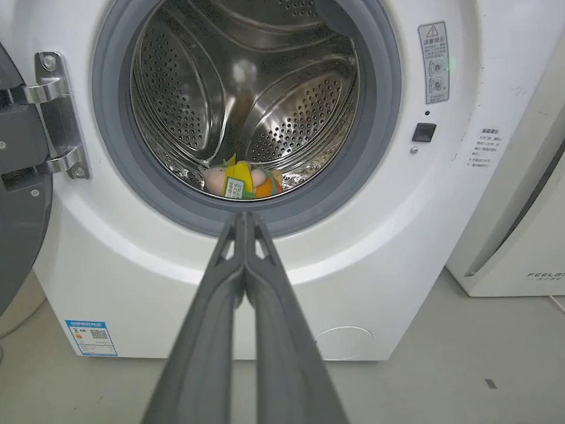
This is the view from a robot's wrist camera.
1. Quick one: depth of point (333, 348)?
0.555m
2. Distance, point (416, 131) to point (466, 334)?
0.591m
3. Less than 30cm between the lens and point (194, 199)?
nope
